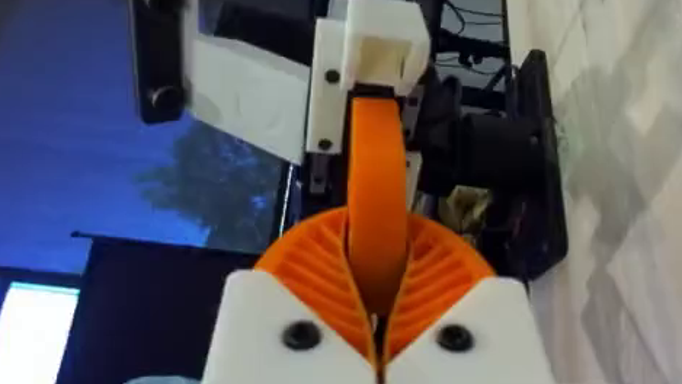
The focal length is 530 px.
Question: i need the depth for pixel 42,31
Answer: 261.0 cm.

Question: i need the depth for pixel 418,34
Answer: 22.6 cm.

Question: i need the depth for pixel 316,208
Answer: 33.6 cm.

